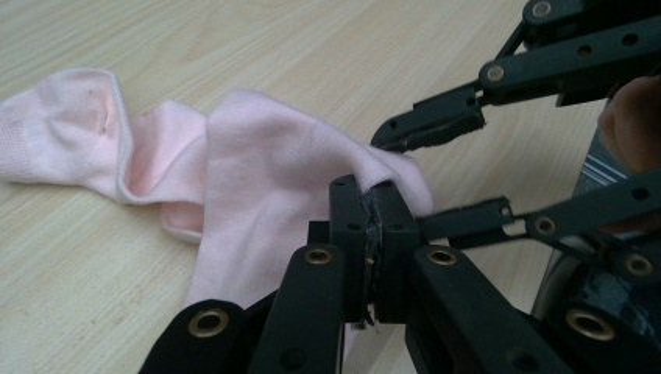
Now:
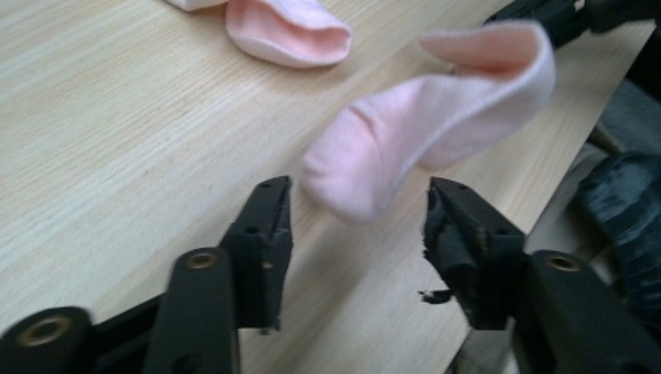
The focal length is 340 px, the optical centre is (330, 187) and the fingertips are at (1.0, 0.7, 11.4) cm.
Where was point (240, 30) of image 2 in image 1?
[174, 224]
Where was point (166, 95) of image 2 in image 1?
[101, 303]
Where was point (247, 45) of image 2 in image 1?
[180, 235]
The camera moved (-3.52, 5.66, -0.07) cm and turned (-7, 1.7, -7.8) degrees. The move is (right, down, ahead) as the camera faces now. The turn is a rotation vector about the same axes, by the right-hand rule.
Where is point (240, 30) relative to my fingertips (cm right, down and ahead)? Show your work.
In image 1: (174, 224)
Lens distortion: small
With the camera's turn undone = (174, 224) rotated by (7, -1.7, 7.8) degrees = (161, 160)
Disparity in y = 160 − 30 = 130 px
Pixels from centre = 160 − 187 = -27 px
Depth = (focal length × move down − pixels from centre × move ahead) ÷ disparity = (340 × 5.66 − (-27) × (-0.07)) ÷ 130 = (1924.4 − 1.89) ÷ 130 = 1922.51 ÷ 130 = 14.8 cm
Right of the camera = (x − centre x) × depth ÷ focal length = (240 − 330) × 14.8 ÷ 340 = -3.9 cm
Down from the camera = (y − centre y) × depth ÷ focal length = (30 − 187) × 14.8 ÷ 340 = -6.8 cm
Offset = (right, down, depth) − fingertips = (-3.9, -6.8, 14.8) − (1.0, 0.7, 11.4) = (-4.9, -7.5, 3.4) cm
Would the fingertips close on that exact spot? no
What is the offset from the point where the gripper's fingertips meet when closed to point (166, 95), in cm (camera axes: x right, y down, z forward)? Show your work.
In image 1: (101, 303)
Lens distortion: small
With the camera's turn undone = (101, 303) rotated by (7, -1.7, 7.8) degrees = (82, 228)
Disparity in y = 228 − 95 = 133 px
Pixels from centre = 228 − 187 = 41 px
Depth = (focal length × move down − pixels from centre × move ahead) ÷ disparity = (340 × 5.66 − 41 × (-0.07)) ÷ 133 = (1924.4 − (-2.87)) ÷ 133 = 1927.27 ÷ 133 = 14.5 cm
Right of the camera = (x − centre x) × depth ÷ focal length = (166 − 330) × 14.5 ÷ 340 = -7.0 cm
Down from the camera = (y − centre y) × depth ÷ focal length = (95 − 187) × 14.5 ÷ 340 = -3.9 cm
Offset = (right, down, depth) − fingertips = (-7.0, -3.9, 14.5) − (1.0, 0.7, 11.4) = (-8.0, -4.6, 3.1) cm
Would the fingertips close on that exact spot? no
